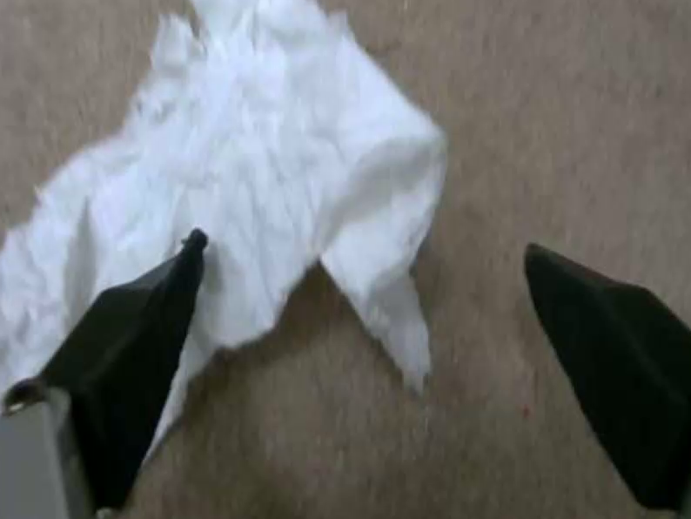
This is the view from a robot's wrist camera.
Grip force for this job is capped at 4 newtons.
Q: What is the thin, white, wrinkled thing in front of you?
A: A crumpled tissue
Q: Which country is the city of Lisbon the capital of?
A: Portugal
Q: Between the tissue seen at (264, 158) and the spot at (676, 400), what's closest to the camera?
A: The spot at (676, 400)
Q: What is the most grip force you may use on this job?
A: I may use at most 4 newtons of grip force.
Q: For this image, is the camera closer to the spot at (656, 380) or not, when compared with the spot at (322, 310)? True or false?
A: True
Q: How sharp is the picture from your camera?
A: Somewhat blurry and soft
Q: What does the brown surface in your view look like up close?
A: It has a fine, speckled texture with small darker and lighter flecks.
